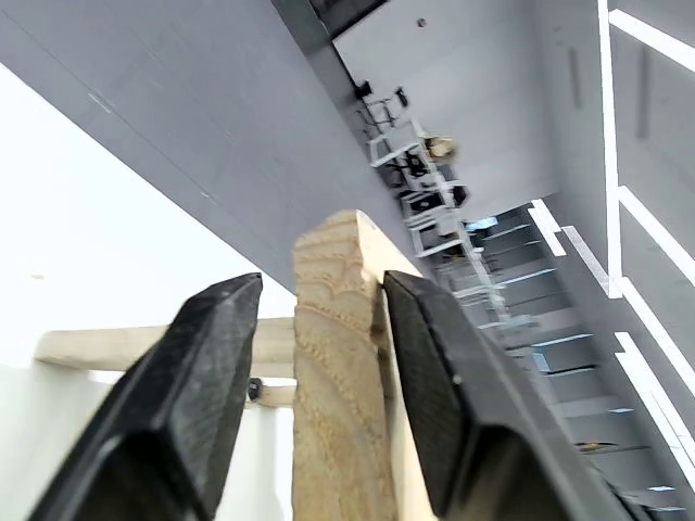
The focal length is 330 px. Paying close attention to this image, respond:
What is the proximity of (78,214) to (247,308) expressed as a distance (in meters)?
0.237

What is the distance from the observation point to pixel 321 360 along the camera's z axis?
0.088 m

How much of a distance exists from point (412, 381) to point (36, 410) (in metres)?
0.231

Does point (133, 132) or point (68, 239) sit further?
point (133, 132)

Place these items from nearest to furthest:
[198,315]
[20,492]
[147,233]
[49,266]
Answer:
1. [198,315]
2. [20,492]
3. [49,266]
4. [147,233]

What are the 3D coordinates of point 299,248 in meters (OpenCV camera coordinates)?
(-0.014, -0.007, 0.112)

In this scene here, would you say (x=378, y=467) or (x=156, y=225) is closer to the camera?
(x=378, y=467)

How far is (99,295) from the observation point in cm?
23.7

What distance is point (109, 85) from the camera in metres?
1.180

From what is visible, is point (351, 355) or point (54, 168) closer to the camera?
point (351, 355)

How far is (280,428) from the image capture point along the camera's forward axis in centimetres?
32.9

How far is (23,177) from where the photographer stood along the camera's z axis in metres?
0.219

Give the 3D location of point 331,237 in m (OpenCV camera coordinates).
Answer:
(-0.003, -0.011, 0.107)

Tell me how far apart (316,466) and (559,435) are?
55 mm

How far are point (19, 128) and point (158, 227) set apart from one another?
11.1cm

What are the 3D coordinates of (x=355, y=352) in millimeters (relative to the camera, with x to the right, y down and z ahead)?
(4, 21, 85)

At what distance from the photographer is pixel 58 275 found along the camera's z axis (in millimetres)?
220

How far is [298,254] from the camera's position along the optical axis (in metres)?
0.110

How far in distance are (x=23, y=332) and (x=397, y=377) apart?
231 millimetres

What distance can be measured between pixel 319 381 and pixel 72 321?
0.216 meters

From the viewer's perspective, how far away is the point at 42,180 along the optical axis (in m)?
0.229

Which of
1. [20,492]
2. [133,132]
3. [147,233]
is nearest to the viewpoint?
[20,492]

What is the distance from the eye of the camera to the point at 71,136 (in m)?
0.254
